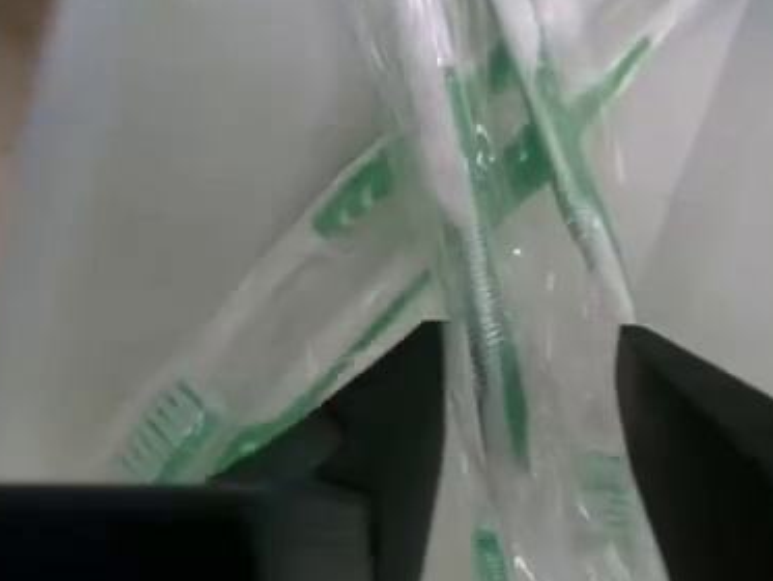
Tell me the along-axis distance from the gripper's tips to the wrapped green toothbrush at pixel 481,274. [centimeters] It's 2.6 cm.
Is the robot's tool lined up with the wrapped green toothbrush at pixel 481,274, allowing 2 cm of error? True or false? true
